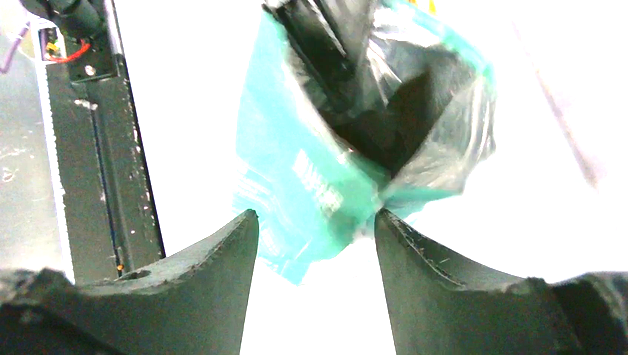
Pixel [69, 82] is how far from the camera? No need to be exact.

51 cm

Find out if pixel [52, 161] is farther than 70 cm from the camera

no

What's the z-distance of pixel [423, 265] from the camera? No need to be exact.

8 cm

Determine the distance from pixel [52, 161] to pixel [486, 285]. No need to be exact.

61 cm

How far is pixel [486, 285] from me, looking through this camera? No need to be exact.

6 cm

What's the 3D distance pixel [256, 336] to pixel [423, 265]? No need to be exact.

44 cm

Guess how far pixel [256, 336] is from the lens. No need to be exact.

45 cm

